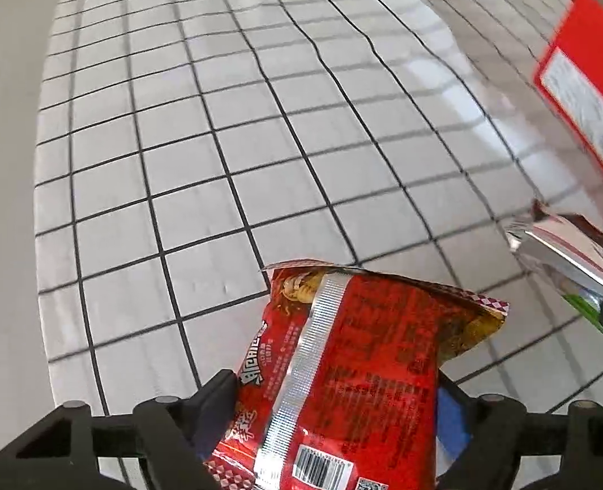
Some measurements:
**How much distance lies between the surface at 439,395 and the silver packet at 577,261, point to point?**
about 9.6cm

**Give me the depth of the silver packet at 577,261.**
about 15.6cm

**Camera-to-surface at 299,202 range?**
about 23.6cm

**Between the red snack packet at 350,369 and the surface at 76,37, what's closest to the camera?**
the red snack packet at 350,369

